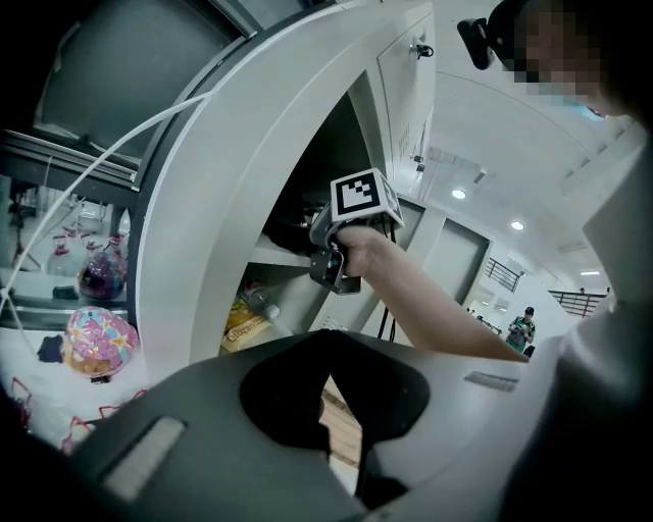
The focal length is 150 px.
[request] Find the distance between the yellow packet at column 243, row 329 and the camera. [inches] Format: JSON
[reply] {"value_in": 10.5}
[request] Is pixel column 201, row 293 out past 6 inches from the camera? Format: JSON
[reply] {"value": false}
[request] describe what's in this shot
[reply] A fisheye wrist-camera view of a hand holding a device with a marker cube in front of an open white cabinet, with colorful bags on the left and a bright white interior with another person in the background.
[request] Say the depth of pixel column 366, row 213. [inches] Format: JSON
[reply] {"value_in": 6.5}
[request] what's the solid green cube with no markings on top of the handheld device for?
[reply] The cube on the handheld device isn't plain green; it's white with a black-and-white marker pattern.
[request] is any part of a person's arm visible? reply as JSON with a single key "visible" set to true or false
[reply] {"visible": true}
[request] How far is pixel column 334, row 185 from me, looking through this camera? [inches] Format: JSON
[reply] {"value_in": 7.6}
